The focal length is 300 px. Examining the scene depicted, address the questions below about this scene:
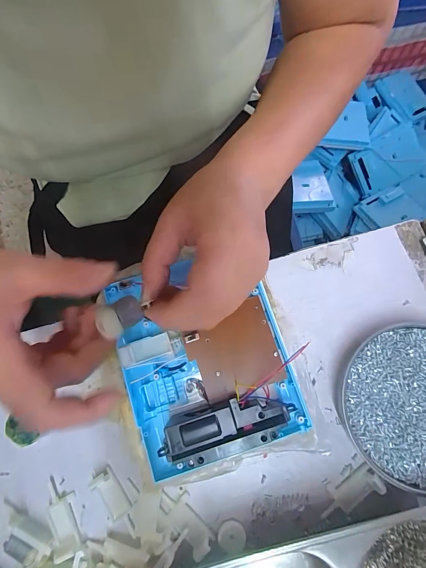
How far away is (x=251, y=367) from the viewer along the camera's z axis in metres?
0.247

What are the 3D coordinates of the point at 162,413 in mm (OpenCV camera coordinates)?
(-42, 107, 245)

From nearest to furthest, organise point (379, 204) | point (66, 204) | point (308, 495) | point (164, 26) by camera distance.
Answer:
point (164, 26)
point (308, 495)
point (66, 204)
point (379, 204)

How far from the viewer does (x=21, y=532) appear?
247mm

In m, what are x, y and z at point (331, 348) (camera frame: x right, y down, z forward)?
(0.114, 0.062, 0.287)

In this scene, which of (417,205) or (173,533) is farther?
(417,205)

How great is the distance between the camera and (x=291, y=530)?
25.5 cm

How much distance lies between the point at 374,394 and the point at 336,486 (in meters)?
0.087

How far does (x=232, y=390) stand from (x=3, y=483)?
227mm

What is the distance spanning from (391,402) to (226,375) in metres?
0.150

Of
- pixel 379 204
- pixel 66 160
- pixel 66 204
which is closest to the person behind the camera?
pixel 66 160

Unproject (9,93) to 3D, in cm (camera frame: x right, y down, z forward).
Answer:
(-12.2, -11.5, 17.8)

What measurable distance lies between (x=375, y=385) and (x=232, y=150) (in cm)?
23.3

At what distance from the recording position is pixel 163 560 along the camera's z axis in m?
0.236

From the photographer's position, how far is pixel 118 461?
0.886 feet

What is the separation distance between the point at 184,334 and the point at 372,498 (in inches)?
8.50

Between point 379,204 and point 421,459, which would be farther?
point 379,204

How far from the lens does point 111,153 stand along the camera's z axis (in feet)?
0.772

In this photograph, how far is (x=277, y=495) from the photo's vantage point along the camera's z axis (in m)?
0.263

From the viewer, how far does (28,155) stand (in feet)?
0.717

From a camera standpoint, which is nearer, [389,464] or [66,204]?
[389,464]

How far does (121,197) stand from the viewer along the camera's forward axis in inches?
13.68

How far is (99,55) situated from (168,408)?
0.251 meters
